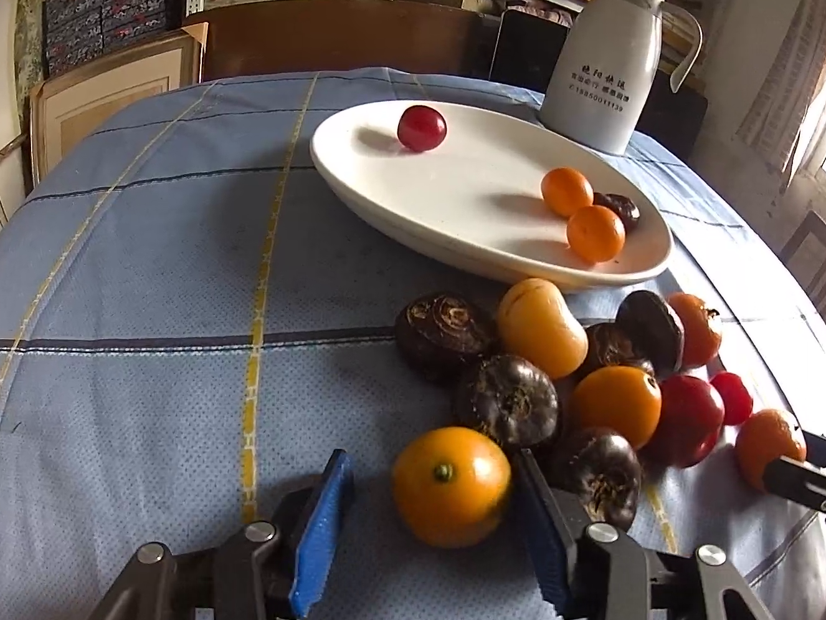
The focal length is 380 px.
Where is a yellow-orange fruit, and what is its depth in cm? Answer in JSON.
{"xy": [450, 485], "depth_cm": 9.6}
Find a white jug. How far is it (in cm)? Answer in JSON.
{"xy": [609, 73], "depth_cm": 34.9}
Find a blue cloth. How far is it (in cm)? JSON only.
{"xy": [126, 304], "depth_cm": 14.8}
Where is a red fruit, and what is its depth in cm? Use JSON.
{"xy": [422, 130], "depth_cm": 25.2}
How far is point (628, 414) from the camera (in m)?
0.125
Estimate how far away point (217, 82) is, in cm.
40.0
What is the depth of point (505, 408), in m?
0.130
